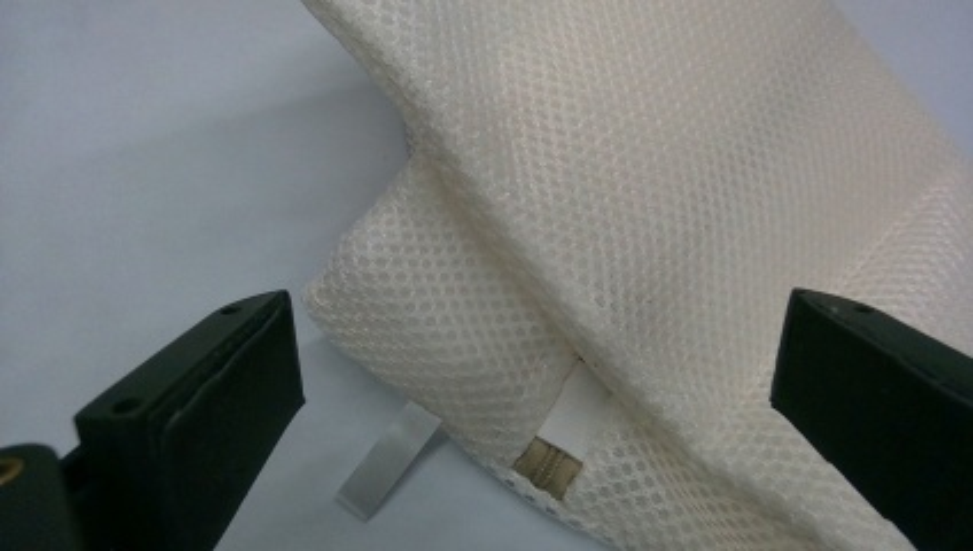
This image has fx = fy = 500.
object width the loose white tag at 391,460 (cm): 1.2
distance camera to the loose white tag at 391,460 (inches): 5.7
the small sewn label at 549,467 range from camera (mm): 148
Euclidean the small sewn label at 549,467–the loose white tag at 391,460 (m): 0.047
